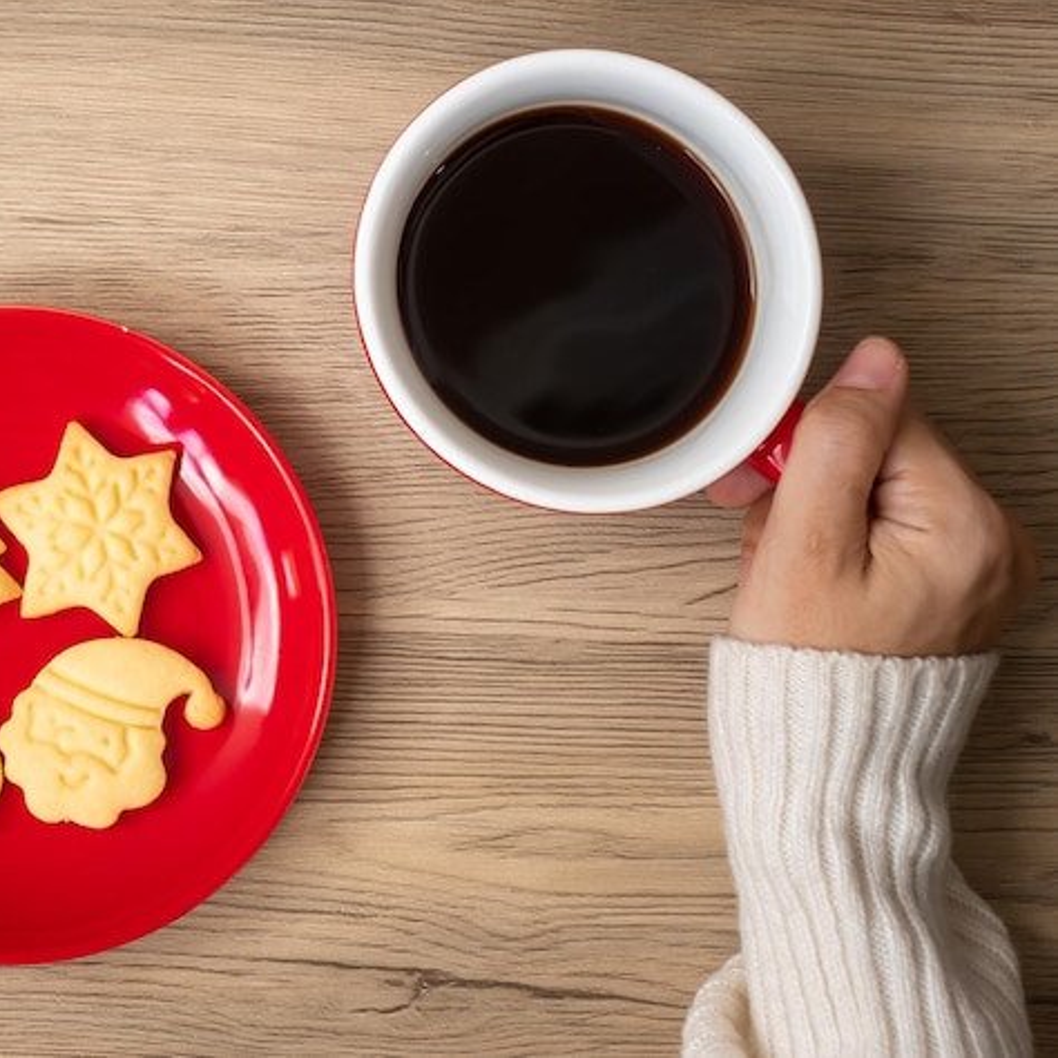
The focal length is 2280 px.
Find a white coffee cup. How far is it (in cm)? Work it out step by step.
Location: (755, 219)
Endpoints: (407, 130), (791, 407)
Apparent size = √((791 - 407)² + (407 - 130)²) = 473 px
Actual size ≈ 10.9 cm
Depth = focal length · actual size / apparent size = 2280 · 10.9 / 473 = 52.5 cm
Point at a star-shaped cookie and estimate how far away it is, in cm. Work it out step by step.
Location: (97, 530)
Endpoints: (90, 606), (103, 447)
Apparent size = √((103 - 90)² + (606 - 447)²) = 160 px
Actual size ≈ 4.0 cm
Depth = focal length · actual size / apparent size = 2280 · 4.0 / 160 = 57.0 cm
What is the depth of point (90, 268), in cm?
58.5
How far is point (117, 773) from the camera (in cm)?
57.0
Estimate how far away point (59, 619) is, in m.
0.580
